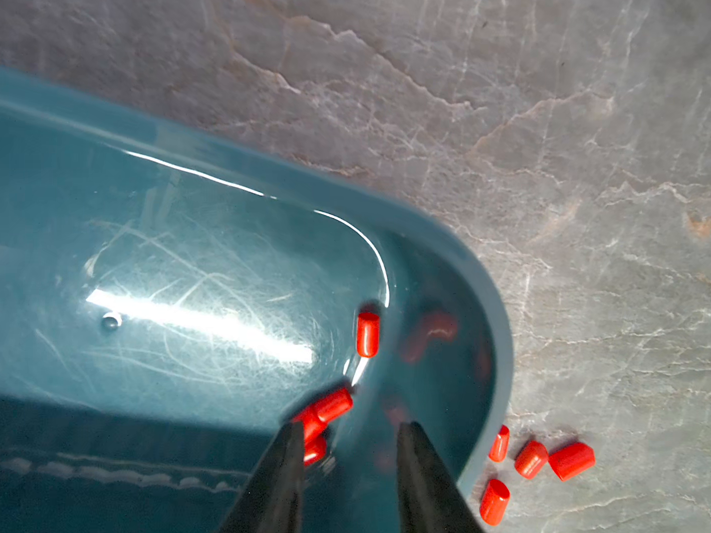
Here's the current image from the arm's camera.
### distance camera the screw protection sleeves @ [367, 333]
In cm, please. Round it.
15 centimeters

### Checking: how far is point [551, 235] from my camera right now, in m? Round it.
0.15 meters

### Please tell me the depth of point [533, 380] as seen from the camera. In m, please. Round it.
0.18 meters

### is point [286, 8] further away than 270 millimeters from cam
No

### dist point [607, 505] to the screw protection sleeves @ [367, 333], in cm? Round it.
21 centimeters

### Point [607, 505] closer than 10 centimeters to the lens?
No

